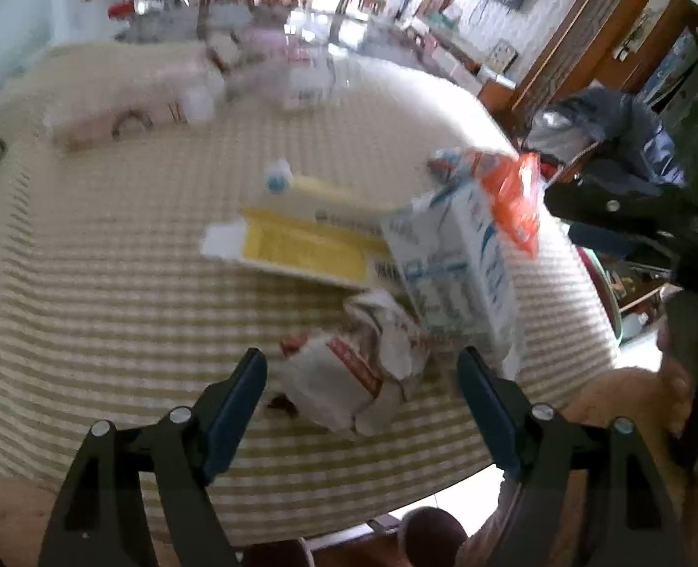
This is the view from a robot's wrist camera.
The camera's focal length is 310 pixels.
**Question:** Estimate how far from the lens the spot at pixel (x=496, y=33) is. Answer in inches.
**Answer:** 81.4

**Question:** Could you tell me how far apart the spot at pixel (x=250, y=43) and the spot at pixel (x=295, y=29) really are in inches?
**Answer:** 12.0

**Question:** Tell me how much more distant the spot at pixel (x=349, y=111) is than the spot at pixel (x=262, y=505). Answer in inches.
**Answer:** 6.8

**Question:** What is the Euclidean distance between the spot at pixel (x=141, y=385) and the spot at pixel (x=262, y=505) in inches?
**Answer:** 3.4

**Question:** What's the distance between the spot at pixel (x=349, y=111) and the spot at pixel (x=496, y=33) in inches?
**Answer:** 129.6

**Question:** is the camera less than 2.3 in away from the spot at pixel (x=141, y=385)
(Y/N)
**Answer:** N

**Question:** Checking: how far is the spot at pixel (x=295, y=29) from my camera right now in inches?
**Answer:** 16.2

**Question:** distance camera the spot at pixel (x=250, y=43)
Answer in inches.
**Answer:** 8.4

